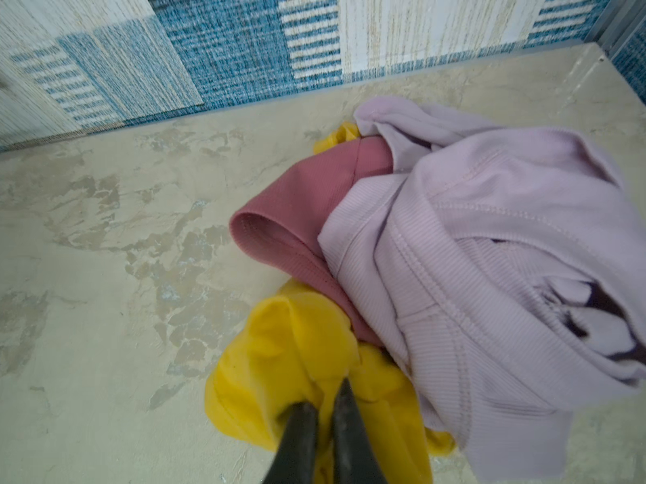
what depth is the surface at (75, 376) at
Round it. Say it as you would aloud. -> Twenty-six centimetres
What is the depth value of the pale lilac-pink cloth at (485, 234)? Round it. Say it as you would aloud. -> Sixteen centimetres
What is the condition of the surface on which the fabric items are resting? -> The items rest on a pale, flat surface that is marked with worn, greyish patches.
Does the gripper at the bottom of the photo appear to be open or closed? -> Closed, or nearly closed
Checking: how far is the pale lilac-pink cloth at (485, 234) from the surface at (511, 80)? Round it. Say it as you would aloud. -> Twenty-nine centimetres
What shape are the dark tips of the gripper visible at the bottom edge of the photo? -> Narrow and tapered
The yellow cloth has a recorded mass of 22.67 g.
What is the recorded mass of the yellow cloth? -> 22.67 g
